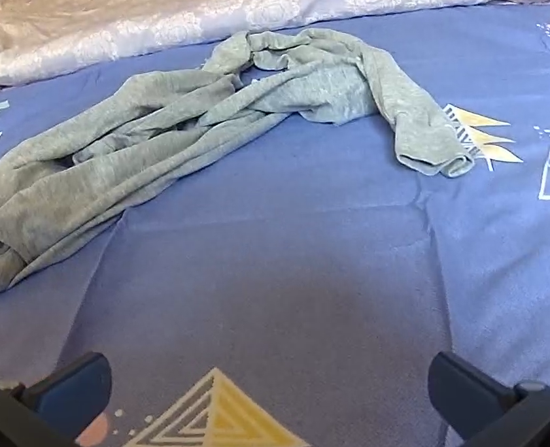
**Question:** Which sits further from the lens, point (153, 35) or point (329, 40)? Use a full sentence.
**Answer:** Between point (329, 40) and point (153, 35), the greater distance from the camera belongs to point (153, 35).

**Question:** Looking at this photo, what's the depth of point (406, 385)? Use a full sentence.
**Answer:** Point (406, 385) has a depth from the camera of 8.9 inches.

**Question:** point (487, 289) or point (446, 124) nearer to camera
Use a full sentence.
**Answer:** Comparing point (487, 289) with point (446, 124), the nearer to the camera is point (487, 289).

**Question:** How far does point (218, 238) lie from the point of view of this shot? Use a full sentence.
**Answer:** The camera sees point (218, 238) at a depth of 14.2 inches.

